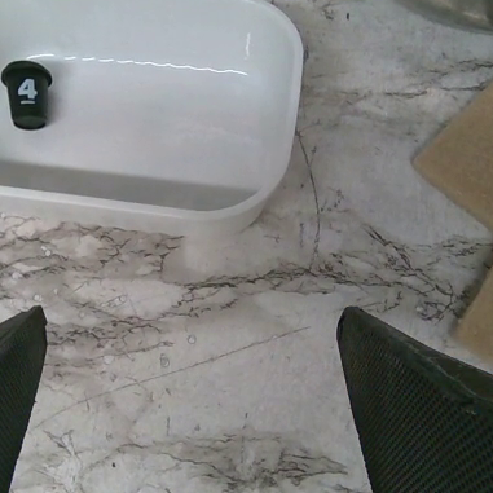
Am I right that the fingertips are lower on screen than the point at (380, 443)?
No
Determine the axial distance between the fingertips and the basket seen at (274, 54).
Approximately 24.6 centimetres
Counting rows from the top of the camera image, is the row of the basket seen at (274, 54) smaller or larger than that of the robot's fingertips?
Smaller
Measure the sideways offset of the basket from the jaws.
Right: 5.6 centimetres
